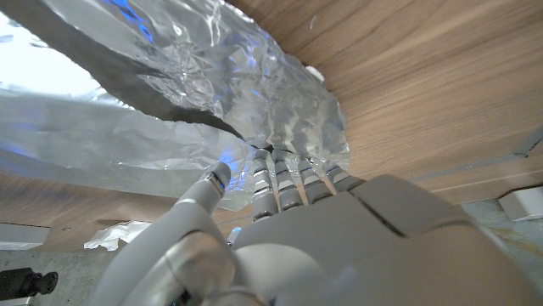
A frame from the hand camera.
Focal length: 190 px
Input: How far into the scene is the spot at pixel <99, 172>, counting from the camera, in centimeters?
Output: 18.9 centimeters
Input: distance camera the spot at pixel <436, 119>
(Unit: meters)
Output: 0.159 meters
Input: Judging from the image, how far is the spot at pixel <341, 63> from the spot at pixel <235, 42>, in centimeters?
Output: 6.3 centimeters
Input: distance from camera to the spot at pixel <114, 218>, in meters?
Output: 0.324 meters
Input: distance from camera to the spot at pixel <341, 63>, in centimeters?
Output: 11.2 centimeters
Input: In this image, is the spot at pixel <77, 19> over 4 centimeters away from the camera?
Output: Yes
